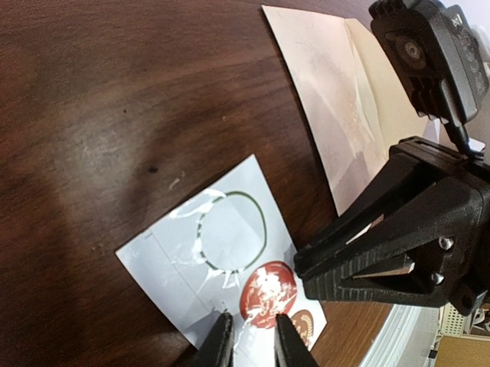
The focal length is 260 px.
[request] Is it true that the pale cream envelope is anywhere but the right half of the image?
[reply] no
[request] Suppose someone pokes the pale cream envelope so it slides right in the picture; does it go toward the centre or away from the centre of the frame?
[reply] away from the centre
